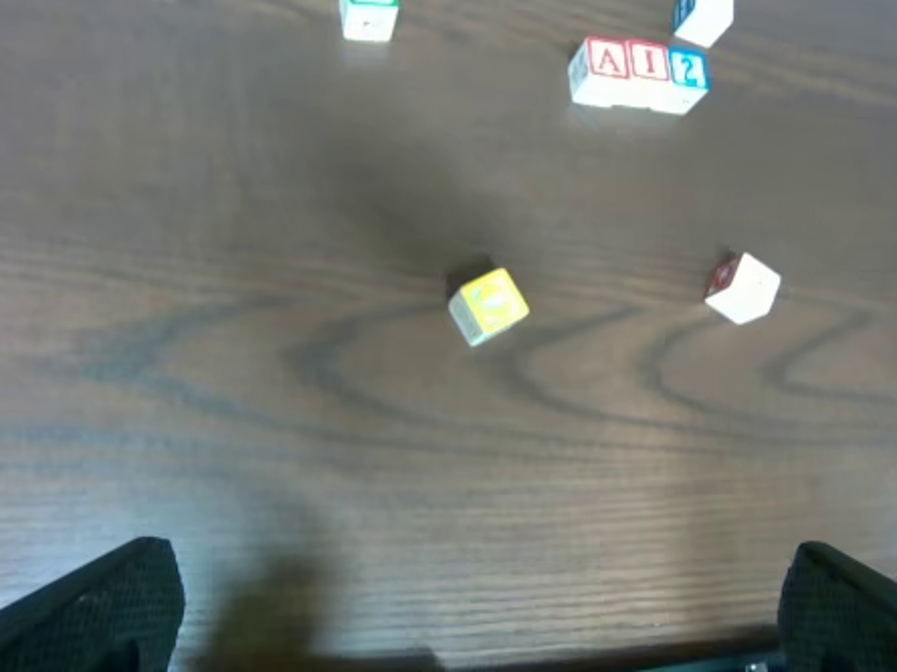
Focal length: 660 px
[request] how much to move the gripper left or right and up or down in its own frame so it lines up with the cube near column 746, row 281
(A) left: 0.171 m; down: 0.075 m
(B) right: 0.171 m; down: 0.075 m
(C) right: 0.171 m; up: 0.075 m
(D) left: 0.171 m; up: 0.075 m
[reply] B
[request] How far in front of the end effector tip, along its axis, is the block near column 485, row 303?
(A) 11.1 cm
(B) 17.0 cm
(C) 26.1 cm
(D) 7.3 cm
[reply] C
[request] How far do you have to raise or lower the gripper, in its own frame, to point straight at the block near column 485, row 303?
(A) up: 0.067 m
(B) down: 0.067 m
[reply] B
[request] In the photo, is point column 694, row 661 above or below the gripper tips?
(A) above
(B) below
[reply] B
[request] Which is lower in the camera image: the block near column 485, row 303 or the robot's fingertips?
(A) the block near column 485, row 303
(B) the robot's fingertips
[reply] B
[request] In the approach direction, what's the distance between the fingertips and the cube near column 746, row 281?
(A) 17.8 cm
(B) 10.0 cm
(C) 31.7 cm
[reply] C
